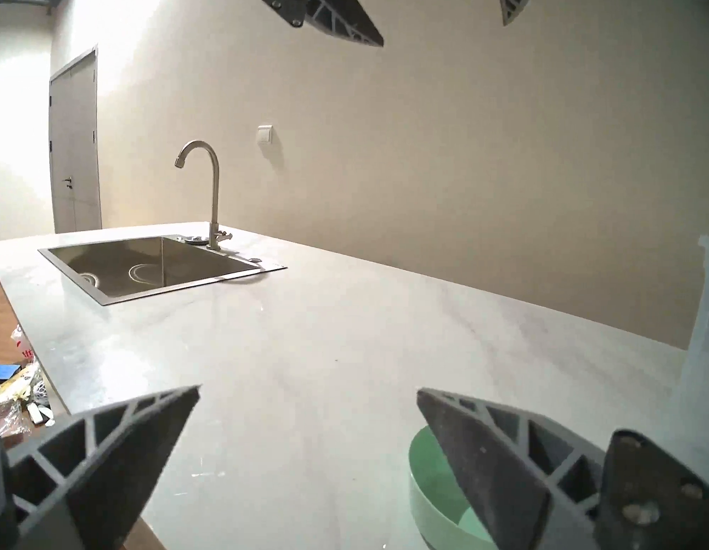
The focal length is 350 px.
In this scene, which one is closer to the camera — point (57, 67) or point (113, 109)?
point (113, 109)

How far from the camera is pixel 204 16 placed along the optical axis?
61.43 inches

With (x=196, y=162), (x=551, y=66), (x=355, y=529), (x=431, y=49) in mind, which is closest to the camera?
(x=355, y=529)

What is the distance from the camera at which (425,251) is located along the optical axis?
3.996 feet

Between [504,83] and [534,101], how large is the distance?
103 mm

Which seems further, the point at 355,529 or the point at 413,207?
the point at 413,207

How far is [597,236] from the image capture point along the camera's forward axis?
951 millimetres

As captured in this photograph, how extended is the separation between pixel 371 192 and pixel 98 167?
244.1 centimetres

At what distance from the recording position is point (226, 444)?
10.67 inches

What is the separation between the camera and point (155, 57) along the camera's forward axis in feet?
5.975

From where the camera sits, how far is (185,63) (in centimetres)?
169.4

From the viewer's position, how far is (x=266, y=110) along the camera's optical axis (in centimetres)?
147.0

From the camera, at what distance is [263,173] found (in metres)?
1.537

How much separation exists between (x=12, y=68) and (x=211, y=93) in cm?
313.3

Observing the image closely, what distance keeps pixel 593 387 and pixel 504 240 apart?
68.9 cm

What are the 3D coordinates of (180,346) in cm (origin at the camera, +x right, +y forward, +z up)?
(-22.4, 41.7, -9.2)

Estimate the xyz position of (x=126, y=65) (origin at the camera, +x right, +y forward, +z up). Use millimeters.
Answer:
(-1492, 1998, 1434)
